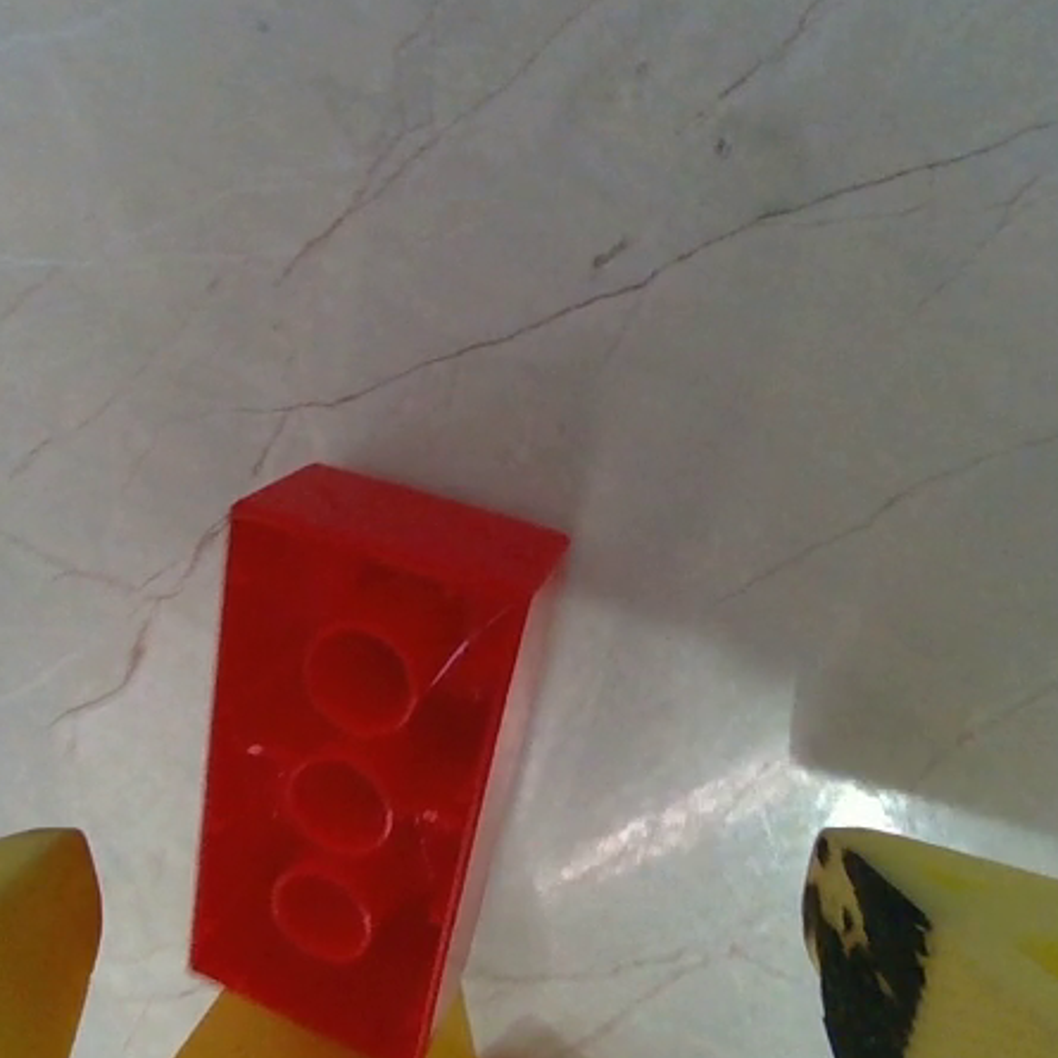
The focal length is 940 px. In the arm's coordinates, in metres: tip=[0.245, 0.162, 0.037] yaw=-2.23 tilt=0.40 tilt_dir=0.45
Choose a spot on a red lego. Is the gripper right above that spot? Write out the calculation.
Red lego: pixel (381, 619)
Going straight down, the gripper lands at: (470, 844)
Offset right in the image ≈ -0.009 m
Offset up in the image ≈ 0.025 m
Image right, in the arm's axes = (cos(yaw), sin(yaw)) = (cos(-2.23), sin(-2.23)) = (-0.612, -0.790)
Image up, in the arm's axes = (-sin(yaw), cos(yaw)) = (0.790, -0.612)
Move = offset right * image right + offset up * image up = -0.009 * (-0.612, -0.790) + 0.025 * (0.790, -0.612) = (0.025, -0.008) m
New position = tip + move = (0.245, 0.162) + (0.025, -0.008) = (0.270, 0.154) m
Distance to move = sqrt(0.025^2 + (-0.008)^2) = 0.026 m
Lined up (within 0.02 m)? 0.026 >= 0.02, so no
